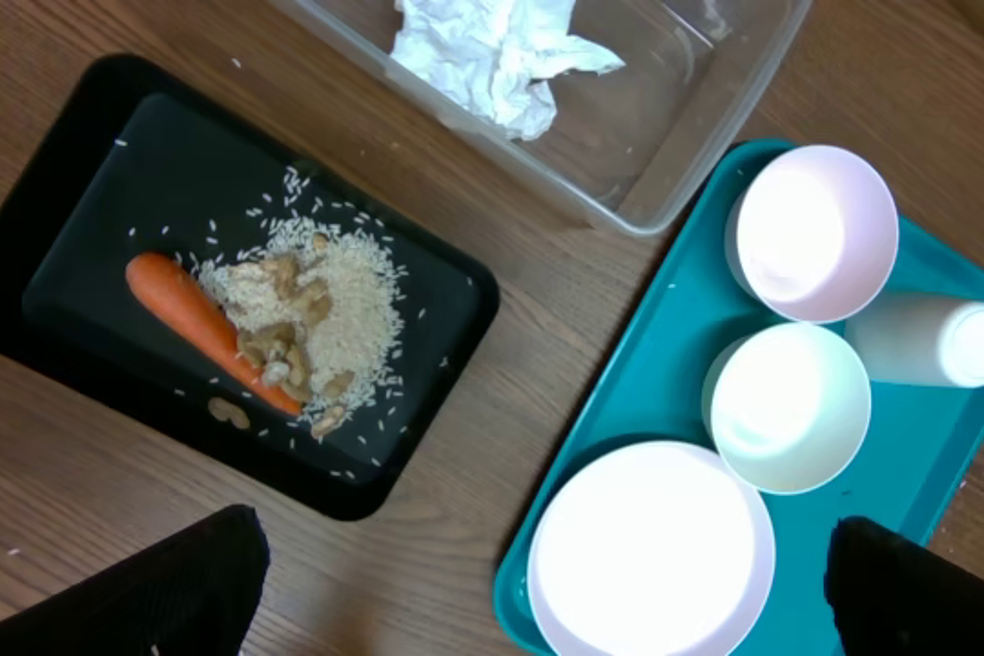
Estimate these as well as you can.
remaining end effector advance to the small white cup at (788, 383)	31 cm
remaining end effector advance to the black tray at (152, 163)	31 cm
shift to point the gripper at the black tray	25 cm left, 0 cm up
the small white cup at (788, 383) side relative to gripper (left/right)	right
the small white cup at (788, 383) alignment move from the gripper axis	18 cm right, 16 cm down
